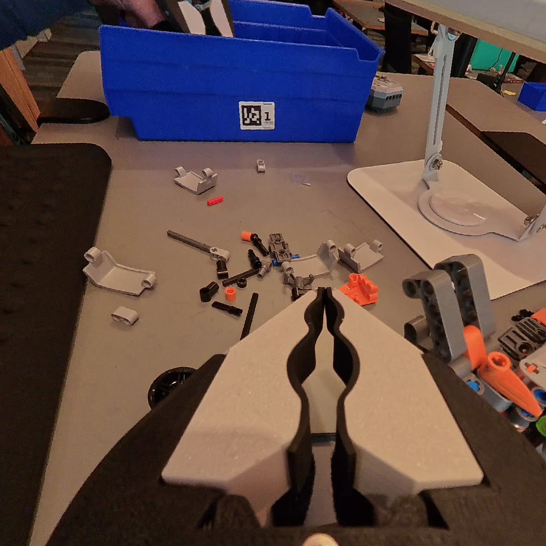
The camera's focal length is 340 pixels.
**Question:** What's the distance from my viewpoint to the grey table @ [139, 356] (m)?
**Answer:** 0.223 m

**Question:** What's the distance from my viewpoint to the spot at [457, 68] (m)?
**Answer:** 0.980 m

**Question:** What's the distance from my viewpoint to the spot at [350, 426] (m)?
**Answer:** 0.068 m

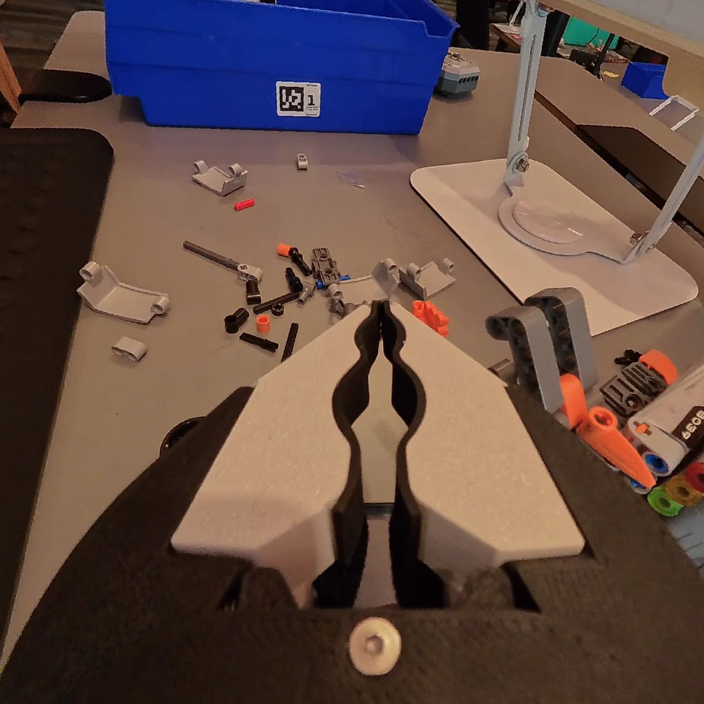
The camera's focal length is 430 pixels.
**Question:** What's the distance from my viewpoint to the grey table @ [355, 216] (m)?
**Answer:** 0.349 m

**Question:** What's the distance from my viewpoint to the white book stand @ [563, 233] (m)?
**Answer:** 0.349 m

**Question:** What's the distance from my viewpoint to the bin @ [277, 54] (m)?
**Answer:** 0.369 m

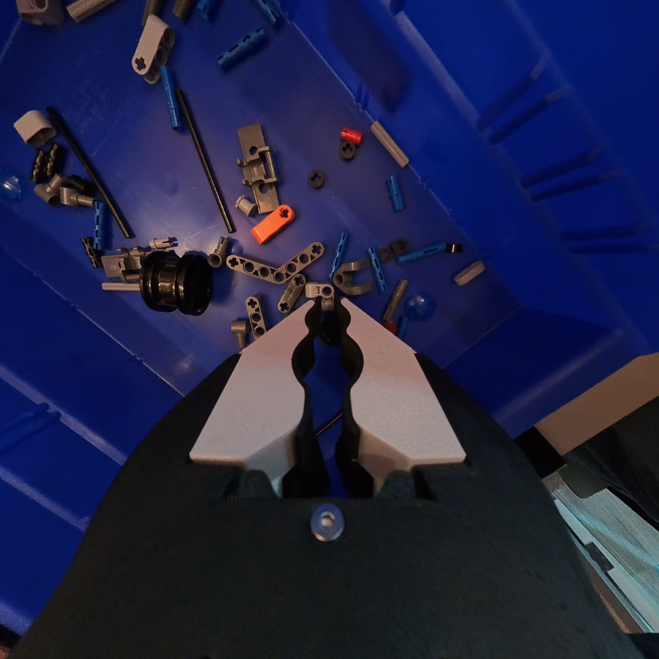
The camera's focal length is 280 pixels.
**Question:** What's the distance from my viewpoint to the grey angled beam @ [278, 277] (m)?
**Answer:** 0.150 m

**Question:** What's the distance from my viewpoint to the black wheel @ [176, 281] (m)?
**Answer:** 0.126 m

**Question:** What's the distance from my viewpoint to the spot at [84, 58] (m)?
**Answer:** 0.127 m

